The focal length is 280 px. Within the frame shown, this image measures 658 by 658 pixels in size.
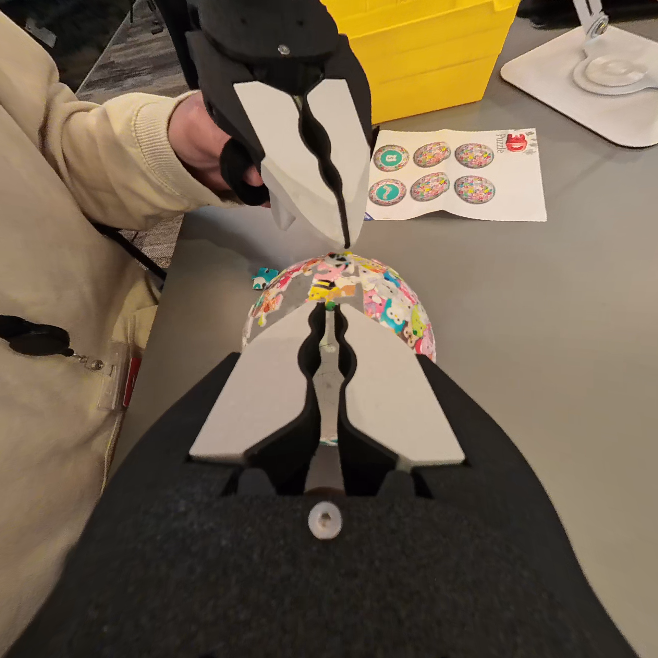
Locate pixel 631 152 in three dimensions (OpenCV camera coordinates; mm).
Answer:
(331, -193, 303)

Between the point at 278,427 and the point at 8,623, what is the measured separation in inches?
11.33

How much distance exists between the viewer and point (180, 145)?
211mm

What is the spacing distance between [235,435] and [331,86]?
0.179m

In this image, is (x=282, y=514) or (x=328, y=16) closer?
(x=282, y=514)

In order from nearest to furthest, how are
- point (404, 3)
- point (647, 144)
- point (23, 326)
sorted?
point (23, 326) → point (647, 144) → point (404, 3)

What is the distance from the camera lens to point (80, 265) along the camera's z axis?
0.276 m

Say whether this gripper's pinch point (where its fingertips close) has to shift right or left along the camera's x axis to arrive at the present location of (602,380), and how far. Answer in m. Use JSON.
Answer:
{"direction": "right", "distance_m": 0.220}

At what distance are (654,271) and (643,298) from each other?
3.2 centimetres

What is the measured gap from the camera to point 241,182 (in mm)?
166

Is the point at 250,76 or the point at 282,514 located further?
the point at 250,76

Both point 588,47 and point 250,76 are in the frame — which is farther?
point 588,47

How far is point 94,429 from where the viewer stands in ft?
0.834

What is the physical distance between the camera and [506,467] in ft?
0.202

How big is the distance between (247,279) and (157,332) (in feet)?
0.390

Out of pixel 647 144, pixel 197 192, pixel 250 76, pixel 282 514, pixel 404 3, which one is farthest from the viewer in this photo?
pixel 404 3

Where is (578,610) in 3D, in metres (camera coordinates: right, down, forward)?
(0.039, 0.044, 0.043)

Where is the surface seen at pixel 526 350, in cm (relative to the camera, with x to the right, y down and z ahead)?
(17.3, 1.8, 24.1)

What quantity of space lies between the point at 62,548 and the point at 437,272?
0.404 m

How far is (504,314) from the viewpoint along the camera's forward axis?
0.257 meters

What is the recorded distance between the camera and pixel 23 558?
0.193 m

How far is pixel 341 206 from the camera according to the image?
140 millimetres

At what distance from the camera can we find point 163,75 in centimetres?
211.2

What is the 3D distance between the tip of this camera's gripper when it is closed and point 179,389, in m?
0.219

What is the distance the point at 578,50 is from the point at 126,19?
426.9 cm

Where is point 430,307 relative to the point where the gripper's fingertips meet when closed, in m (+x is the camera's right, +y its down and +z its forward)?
(0.101, -0.010, 0.129)

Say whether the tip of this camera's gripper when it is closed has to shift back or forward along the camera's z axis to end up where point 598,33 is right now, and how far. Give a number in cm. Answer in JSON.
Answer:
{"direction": "forward", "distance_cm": 21.6}
